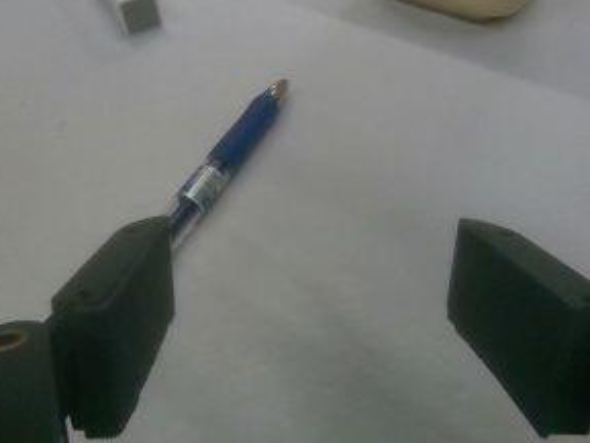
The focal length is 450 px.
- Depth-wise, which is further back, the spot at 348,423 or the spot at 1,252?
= spot at 1,252
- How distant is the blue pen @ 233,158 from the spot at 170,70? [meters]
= 0.075
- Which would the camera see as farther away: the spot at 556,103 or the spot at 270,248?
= spot at 556,103
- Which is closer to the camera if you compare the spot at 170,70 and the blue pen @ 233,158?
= blue pen @ 233,158
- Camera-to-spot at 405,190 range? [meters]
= 0.168
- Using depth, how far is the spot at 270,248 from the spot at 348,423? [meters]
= 0.060
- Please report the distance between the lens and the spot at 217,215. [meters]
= 0.160
